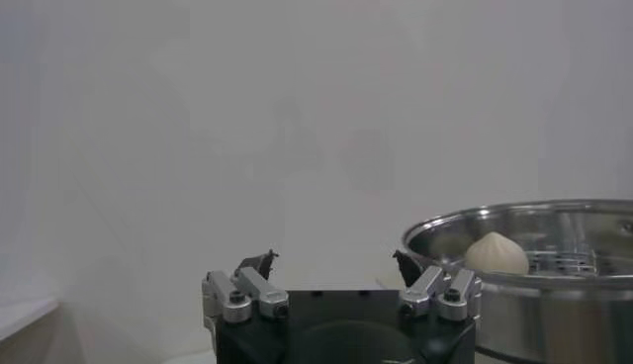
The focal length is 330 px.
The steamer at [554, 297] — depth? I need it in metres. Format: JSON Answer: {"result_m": 0.247}
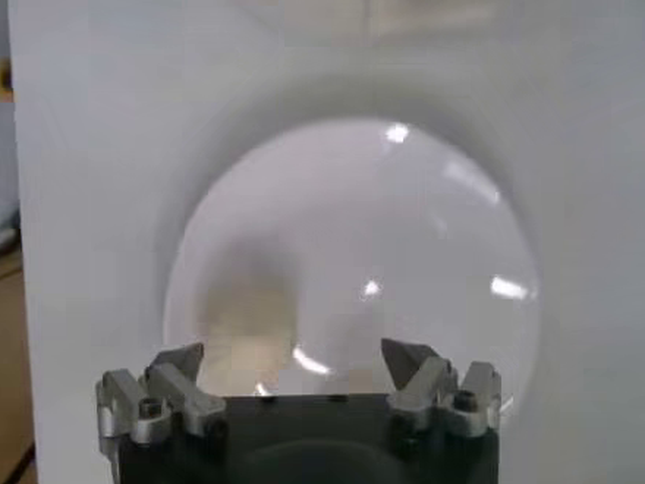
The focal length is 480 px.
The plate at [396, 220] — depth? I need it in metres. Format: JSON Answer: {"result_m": 0.425}
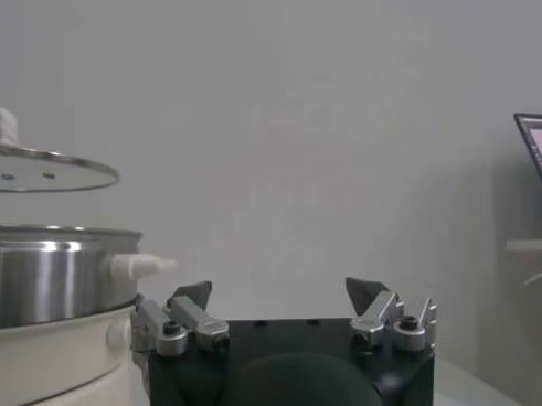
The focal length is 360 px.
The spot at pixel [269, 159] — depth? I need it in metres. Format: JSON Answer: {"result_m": 0.734}
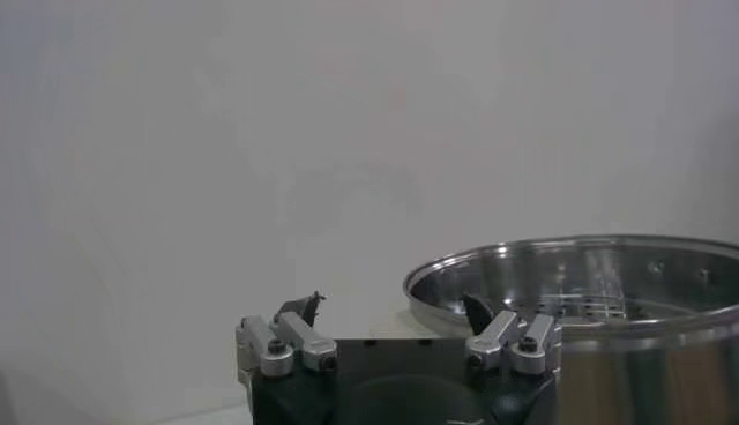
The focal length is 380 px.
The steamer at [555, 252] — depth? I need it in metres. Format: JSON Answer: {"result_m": 0.453}
